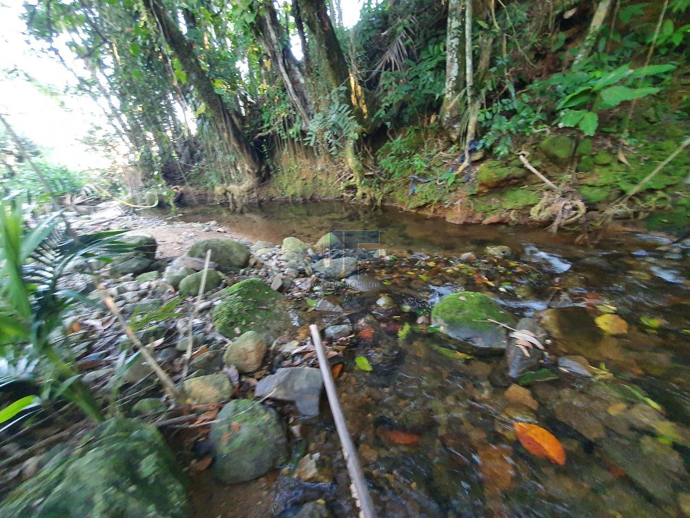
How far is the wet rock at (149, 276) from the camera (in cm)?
339.3
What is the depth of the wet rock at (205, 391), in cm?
176.1
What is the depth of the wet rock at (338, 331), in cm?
252.5
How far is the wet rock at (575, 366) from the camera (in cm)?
202.1
